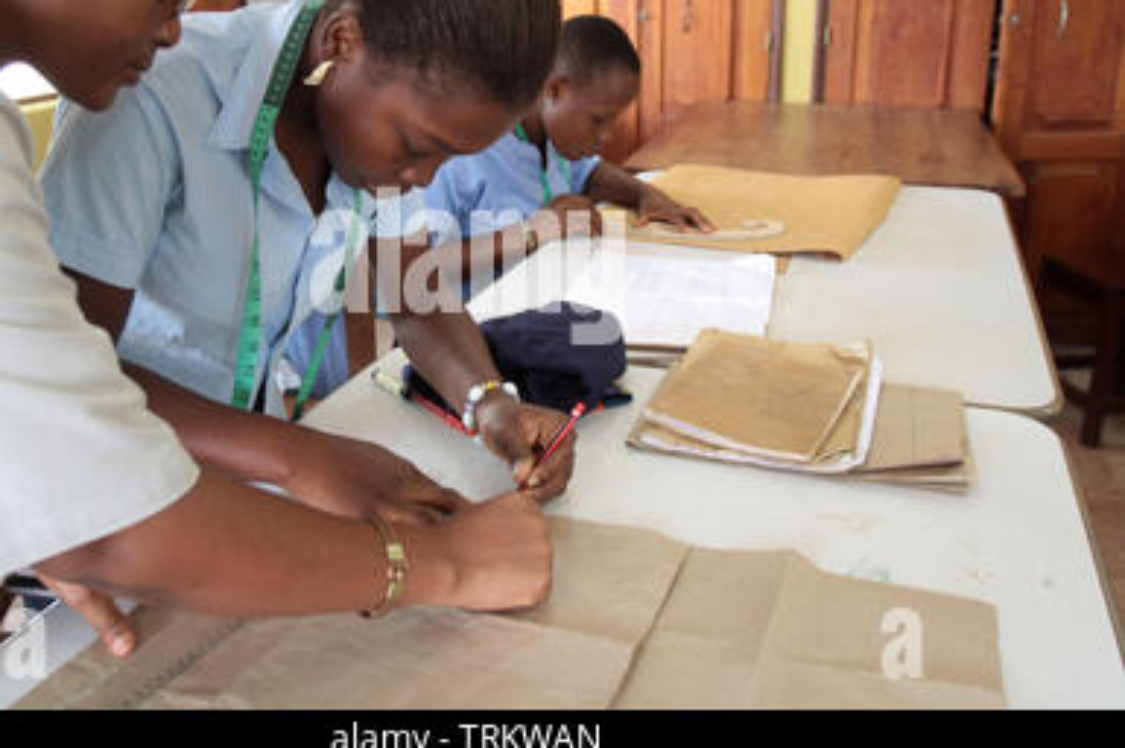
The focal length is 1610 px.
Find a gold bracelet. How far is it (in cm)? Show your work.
Position in the image: (390, 568)
Endpoints: (384, 615), (390, 524)
Apparent span = √((390 − 384)² + (615 − 524)²) = 91 px
Real span ≈ 6.8 cm
Distance = focal length × real span ÷ apparent span = 1610 × 6.8 ÷ 91 = 120.3 cm
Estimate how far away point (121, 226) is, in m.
1.42
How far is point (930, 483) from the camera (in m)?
1.51
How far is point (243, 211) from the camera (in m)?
1.53
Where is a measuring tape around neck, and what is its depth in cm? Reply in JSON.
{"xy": [255, 258], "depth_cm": 156.0}
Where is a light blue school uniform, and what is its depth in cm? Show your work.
Position in the image: (203, 214)
Endpoints: (156, 62), (279, 416)
Apparent span = √((279 − 156)² + (416 − 62)²) = 375 px
Real span ≈ 35.0 cm
Distance = focal length × real span ÷ apparent span = 1610 × 35.0 ÷ 375 = 150.3 cm
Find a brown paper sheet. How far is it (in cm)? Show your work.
Position in the image: (571, 641)
Endpoints: (27, 702), (992, 623)
Apparent span = √((992 − 27)² + (702 − 623)²) = 968 px
Real span ≈ 74.9 cm
Distance = focal length × real span ÷ apparent span = 1610 × 74.9 ÷ 968 = 124.6 cm
